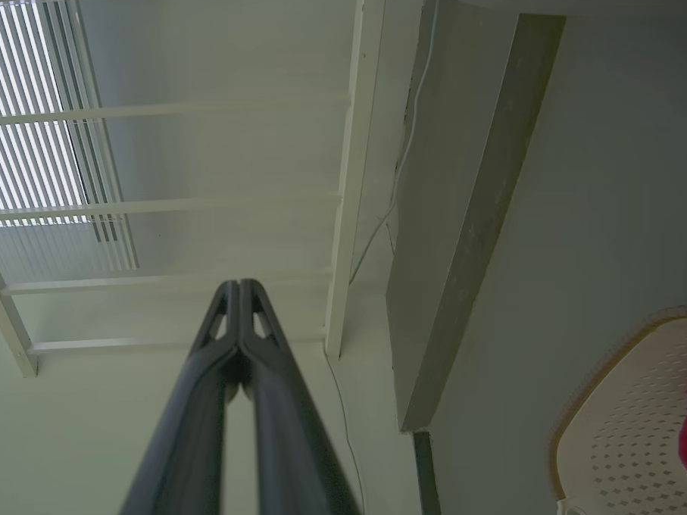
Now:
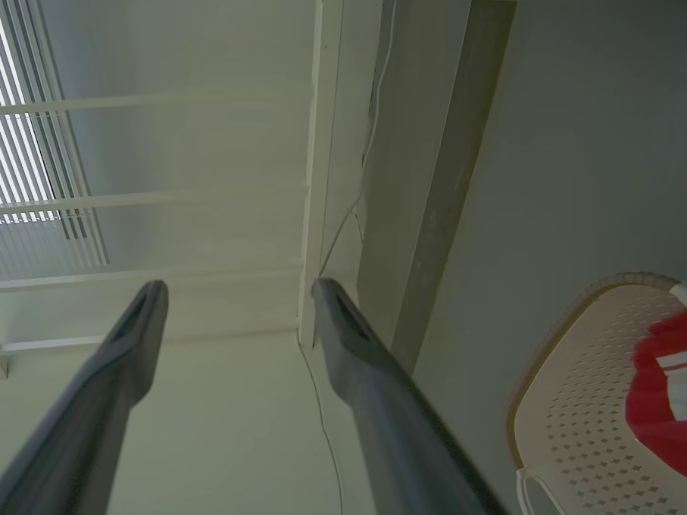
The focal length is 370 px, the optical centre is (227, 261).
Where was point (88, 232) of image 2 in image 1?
[119, 236]
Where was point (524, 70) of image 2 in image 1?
[574, 83]
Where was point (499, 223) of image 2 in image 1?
[543, 240]
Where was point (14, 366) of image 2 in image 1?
[44, 364]
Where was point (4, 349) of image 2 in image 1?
[35, 348]
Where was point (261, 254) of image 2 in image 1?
[289, 261]
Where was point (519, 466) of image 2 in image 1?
[560, 496]
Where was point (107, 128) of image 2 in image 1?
[141, 134]
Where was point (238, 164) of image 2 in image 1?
[268, 172]
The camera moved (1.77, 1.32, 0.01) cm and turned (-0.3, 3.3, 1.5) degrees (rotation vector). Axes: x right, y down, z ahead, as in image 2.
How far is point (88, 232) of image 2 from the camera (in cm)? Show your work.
In image 1: (119, 236)
Lens distortion: small
Without the rotation = (119, 236) rotated by (0.3, -3.3, -1.5) degrees = (95, 237)
Parallax in x = 95 - 88 = 7 px, too small to triangulate
Estimated depth ≈ 104.7 cm
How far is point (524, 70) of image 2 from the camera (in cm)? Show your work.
In image 1: (574, 83)
Lens distortion: too large to triangulate
Estimated depth ≈ 51.6 cm
